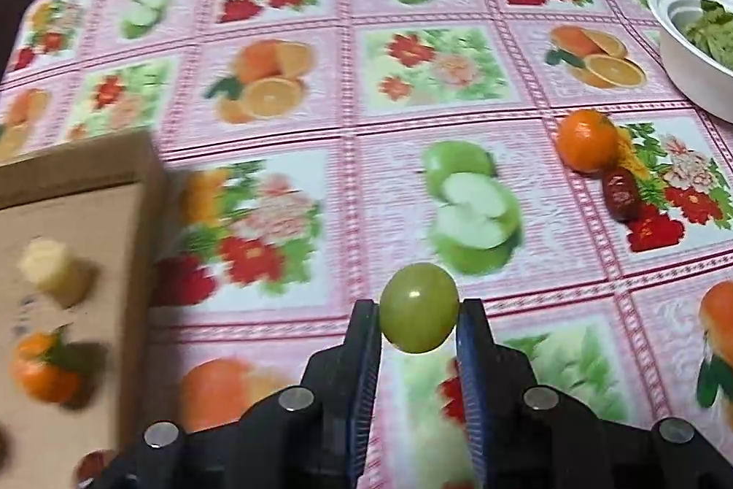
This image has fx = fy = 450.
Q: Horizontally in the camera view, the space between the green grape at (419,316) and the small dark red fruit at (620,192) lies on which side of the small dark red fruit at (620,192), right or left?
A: left
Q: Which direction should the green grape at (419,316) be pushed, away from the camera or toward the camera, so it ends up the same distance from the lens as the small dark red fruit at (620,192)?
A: away from the camera
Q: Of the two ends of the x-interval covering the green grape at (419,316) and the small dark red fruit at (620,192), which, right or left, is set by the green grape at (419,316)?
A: left
